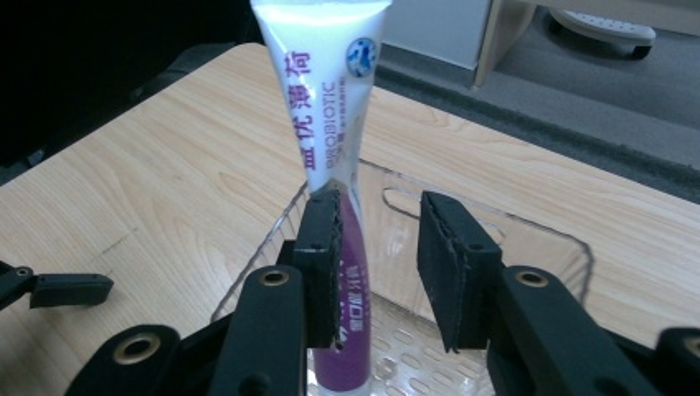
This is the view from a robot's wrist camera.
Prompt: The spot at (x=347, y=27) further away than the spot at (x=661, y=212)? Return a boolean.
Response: False

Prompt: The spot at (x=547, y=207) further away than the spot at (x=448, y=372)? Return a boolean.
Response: True

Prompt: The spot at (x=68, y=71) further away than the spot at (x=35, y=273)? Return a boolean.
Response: True

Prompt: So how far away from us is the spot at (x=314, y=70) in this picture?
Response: 11 cm

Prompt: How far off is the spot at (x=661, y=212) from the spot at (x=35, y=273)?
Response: 47 cm

